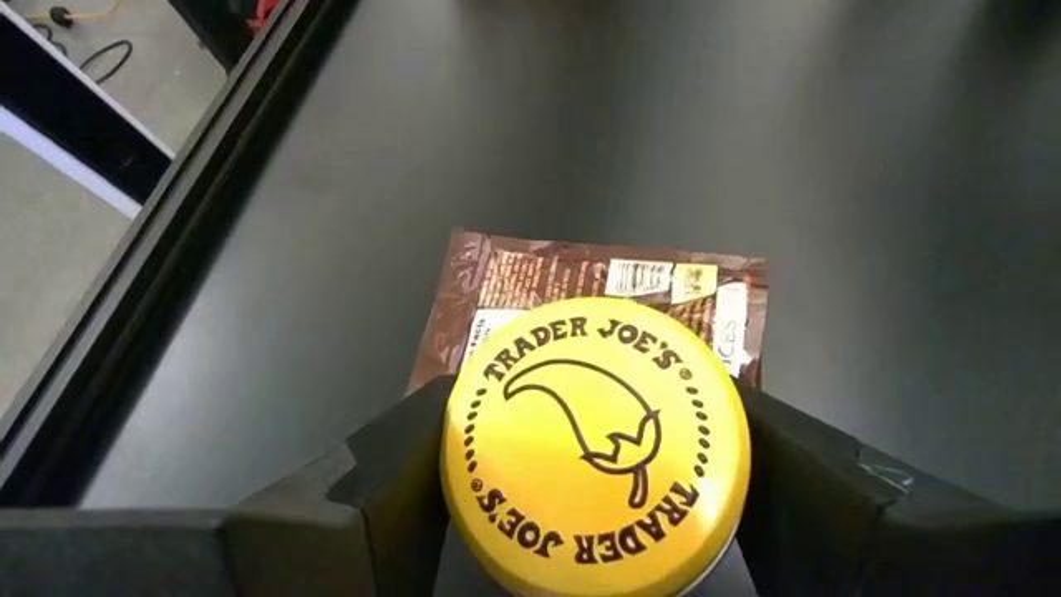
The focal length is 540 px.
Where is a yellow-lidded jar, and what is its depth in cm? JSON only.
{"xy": [599, 450], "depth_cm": 7.9}
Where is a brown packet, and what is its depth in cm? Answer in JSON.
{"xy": [506, 274], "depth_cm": 21.5}
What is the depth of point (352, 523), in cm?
5.5
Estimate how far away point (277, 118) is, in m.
0.28
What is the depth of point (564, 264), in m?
0.21
